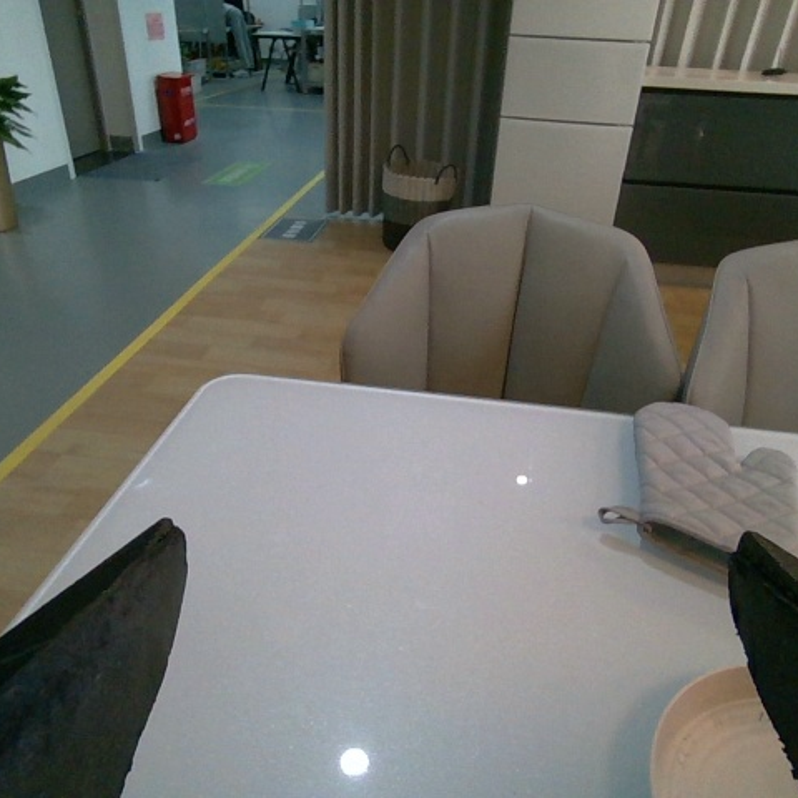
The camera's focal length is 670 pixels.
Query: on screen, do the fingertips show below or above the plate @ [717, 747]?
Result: above
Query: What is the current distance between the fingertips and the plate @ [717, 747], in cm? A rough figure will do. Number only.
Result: 43
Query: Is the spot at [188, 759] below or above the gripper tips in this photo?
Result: below
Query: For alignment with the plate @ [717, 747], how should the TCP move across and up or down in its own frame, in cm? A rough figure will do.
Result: 20 to the right; 33 down
